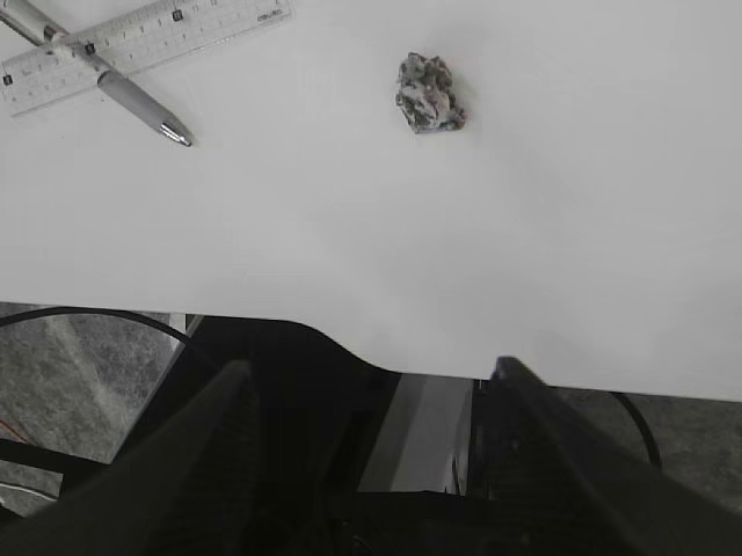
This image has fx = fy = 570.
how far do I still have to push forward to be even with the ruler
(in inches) 8.4 in
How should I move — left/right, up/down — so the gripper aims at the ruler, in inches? left: 4.4 in / up: 2.0 in
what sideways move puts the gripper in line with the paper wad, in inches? right: 1.2 in
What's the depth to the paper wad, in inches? 9.6 in
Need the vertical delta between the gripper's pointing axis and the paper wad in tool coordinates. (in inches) up: 1.4 in
